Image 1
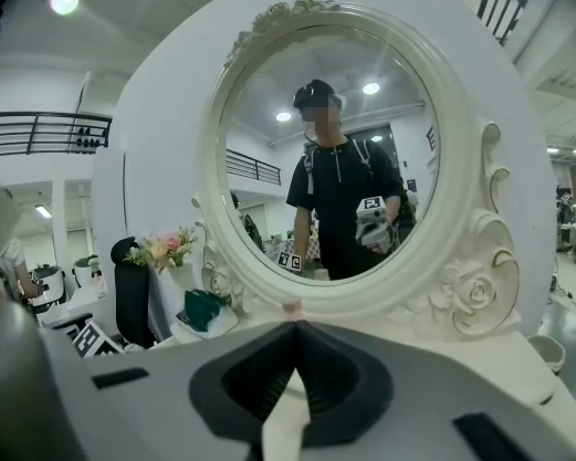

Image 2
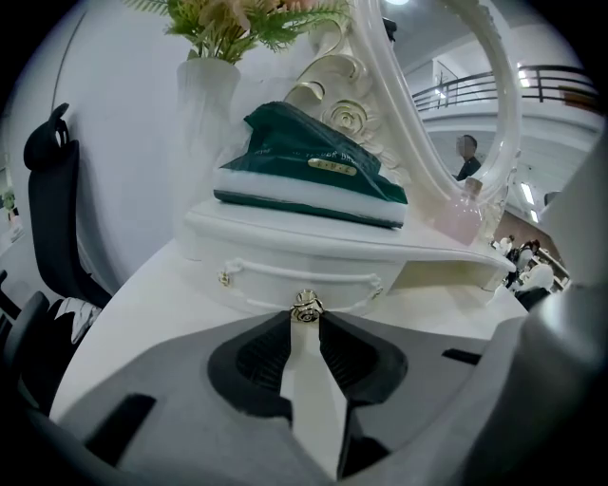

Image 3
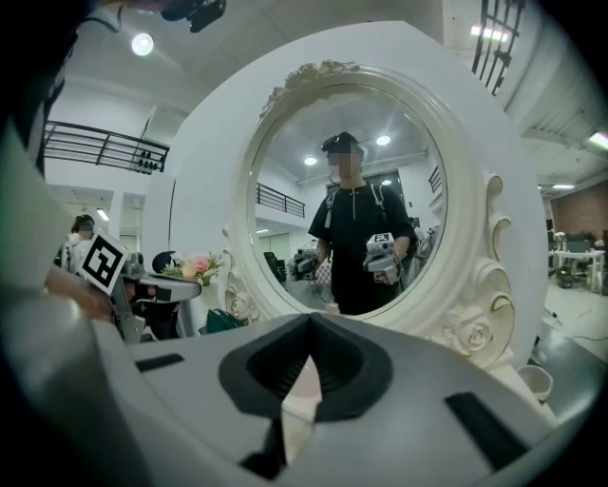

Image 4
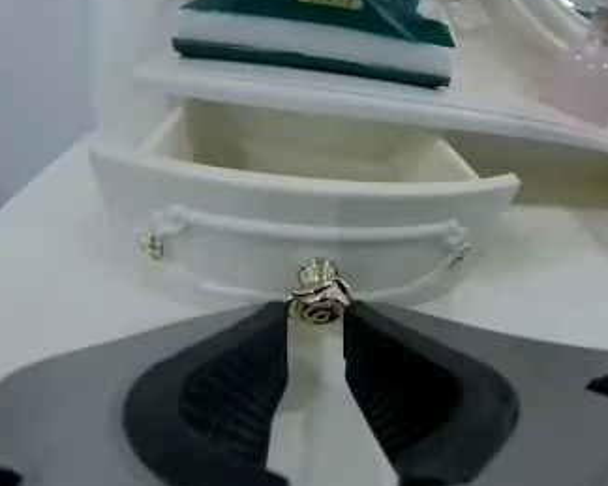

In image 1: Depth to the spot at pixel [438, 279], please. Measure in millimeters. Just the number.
179
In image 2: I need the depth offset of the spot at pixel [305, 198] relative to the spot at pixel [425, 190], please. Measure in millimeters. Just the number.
-98
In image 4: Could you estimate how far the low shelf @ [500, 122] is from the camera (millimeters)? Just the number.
127
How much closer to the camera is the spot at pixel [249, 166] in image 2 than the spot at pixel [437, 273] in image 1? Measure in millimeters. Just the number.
91
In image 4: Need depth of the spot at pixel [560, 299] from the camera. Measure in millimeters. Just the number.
171
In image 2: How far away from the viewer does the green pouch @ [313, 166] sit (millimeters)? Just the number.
86
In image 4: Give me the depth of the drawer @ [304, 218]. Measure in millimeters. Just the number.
109
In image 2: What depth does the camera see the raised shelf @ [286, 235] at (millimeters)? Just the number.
83
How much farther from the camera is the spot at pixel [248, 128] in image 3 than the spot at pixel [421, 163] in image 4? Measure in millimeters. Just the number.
247
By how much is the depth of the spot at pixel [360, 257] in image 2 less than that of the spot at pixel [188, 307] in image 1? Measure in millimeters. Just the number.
248
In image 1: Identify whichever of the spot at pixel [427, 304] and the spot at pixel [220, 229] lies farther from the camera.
spot at pixel [220, 229]
